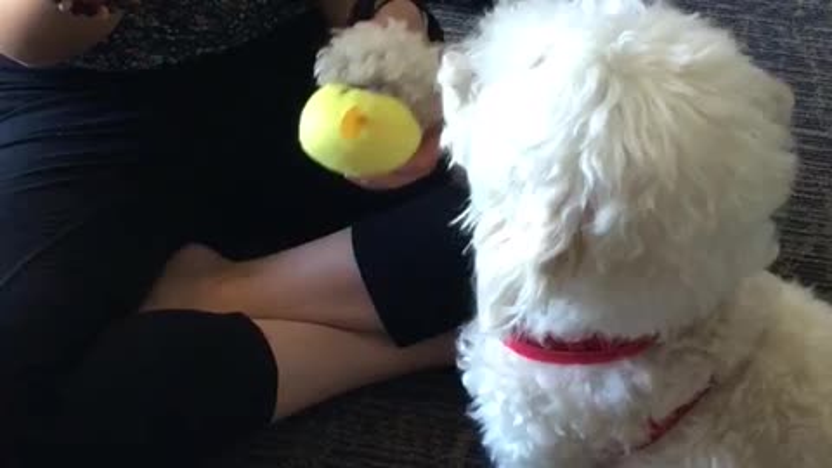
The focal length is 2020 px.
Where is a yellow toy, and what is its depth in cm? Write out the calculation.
Pixel: (371, 99)
Opposite edges: (333, 170), (406, 28)
Span in the image = √((406 - 333)² + (170 - 28)²) = 160 px
Real span ≈ 13.0 cm
Depth = focal length × real span / span in the image = 2020 × 13.0 / 160 = 164.1 cm
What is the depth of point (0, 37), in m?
1.67
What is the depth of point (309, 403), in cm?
188.2
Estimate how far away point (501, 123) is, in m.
1.46
